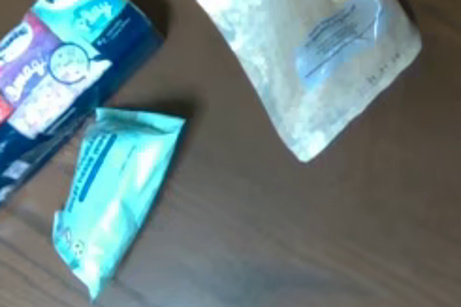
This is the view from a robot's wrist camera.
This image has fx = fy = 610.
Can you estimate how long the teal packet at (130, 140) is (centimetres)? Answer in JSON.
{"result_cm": 11.3}
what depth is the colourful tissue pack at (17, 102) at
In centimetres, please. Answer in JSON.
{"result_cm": 40.2}
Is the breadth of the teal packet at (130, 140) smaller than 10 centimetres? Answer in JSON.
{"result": true}
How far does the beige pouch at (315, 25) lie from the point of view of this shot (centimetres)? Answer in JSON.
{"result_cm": 39.6}
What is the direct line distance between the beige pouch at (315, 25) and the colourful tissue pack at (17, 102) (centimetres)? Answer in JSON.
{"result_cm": 20.0}
